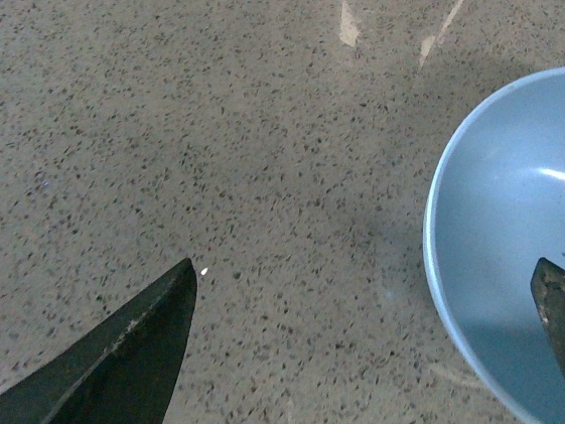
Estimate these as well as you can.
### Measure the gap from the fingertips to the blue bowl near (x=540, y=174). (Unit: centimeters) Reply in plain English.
The blue bowl near (x=540, y=174) is located 13 cm from the end effector's fingertips.

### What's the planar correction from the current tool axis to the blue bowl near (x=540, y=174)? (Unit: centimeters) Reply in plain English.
To center the blue bowl near (x=540, y=174) on the tool axis, the gripper moves 10 cm to the right and 2 cm down.

